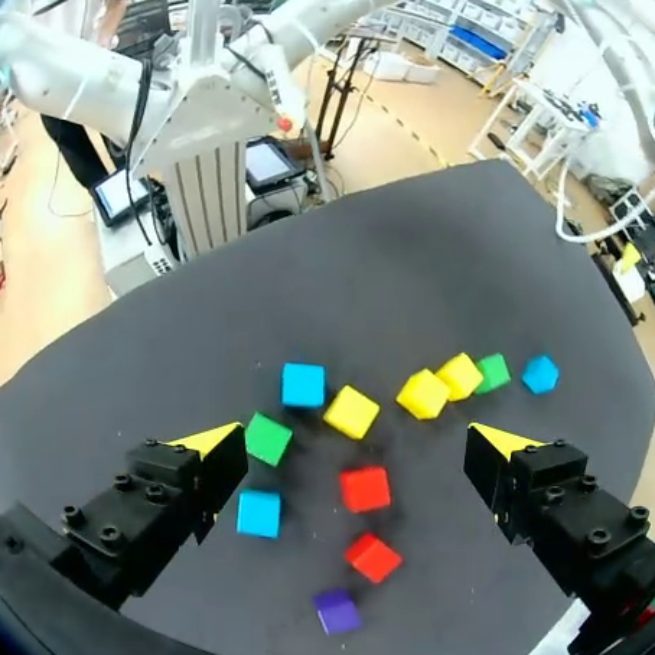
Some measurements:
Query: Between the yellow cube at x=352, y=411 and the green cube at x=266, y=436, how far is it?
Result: 6.8 centimeters
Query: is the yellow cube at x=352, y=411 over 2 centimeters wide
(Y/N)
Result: Y
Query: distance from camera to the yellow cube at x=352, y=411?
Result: 22.7 centimeters
